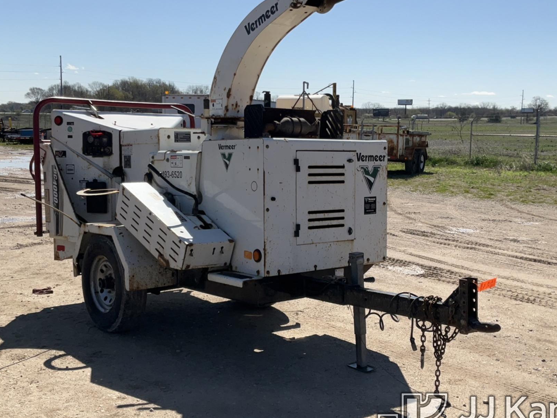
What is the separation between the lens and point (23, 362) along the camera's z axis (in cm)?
613

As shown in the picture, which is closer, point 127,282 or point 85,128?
point 127,282

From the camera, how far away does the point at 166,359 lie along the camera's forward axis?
6228mm

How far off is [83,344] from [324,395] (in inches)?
107

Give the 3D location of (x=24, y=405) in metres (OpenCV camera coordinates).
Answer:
(-2.03, 1.57, 5.14)

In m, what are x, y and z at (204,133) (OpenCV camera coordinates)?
(-0.81, -0.83, 7.02)

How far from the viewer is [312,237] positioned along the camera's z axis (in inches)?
234

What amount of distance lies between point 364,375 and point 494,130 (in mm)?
66084

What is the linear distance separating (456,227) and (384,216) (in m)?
7.59

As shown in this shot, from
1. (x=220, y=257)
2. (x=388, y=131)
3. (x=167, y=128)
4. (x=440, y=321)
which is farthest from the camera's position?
(x=388, y=131)

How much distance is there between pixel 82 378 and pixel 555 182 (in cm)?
1794

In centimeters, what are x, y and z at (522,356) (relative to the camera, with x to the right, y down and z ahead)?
(239, 144, 623)

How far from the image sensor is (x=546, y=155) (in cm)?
3098

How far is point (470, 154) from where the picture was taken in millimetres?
26653

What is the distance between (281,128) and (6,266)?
589 centimetres

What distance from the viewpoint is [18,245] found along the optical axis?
1149 cm

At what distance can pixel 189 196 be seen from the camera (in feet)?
21.3

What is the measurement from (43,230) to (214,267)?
9279 millimetres

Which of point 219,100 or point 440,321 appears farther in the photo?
point 219,100

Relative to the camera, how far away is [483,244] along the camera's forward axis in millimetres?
11751

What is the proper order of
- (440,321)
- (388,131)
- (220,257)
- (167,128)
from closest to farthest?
(440,321), (220,257), (167,128), (388,131)

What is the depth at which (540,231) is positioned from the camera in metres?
13.0

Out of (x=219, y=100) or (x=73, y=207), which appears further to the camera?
(x=73, y=207)
